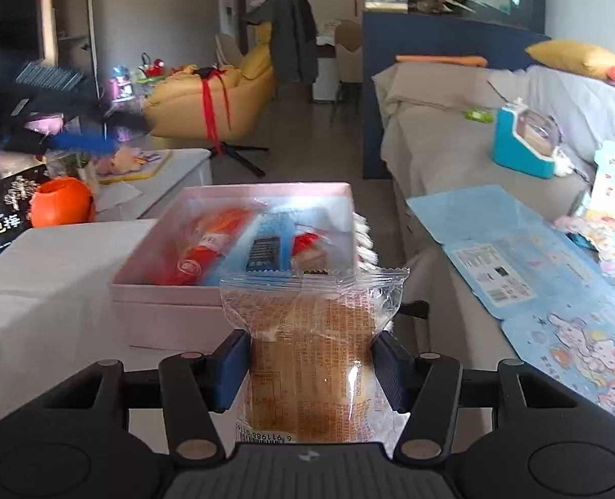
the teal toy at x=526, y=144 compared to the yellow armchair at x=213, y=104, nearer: the teal toy
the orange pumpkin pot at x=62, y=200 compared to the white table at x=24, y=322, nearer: the white table
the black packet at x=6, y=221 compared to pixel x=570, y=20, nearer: the black packet at x=6, y=221
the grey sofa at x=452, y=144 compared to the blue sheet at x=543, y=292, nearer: the blue sheet
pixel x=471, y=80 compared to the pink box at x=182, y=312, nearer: the pink box at x=182, y=312
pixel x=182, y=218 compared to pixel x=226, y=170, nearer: pixel x=182, y=218
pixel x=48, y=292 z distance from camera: 37.4 cm
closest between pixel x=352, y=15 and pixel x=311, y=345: pixel x=311, y=345
